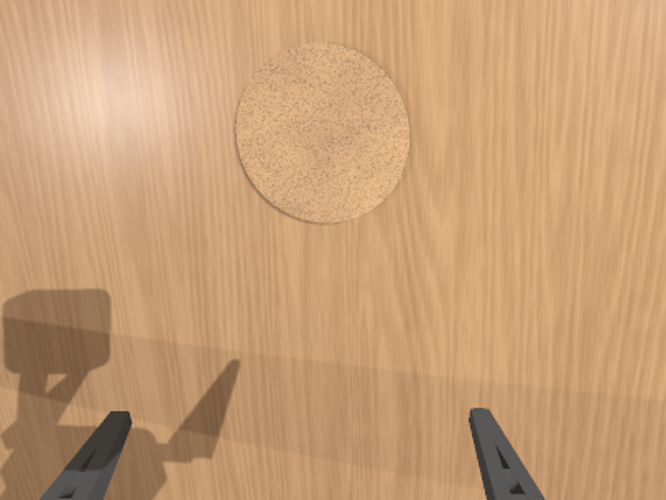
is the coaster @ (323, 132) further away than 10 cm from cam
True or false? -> true
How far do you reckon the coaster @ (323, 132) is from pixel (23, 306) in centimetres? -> 24.9 cm
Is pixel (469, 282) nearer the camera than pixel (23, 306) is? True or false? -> true
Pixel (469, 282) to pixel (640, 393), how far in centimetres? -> 11.0 cm
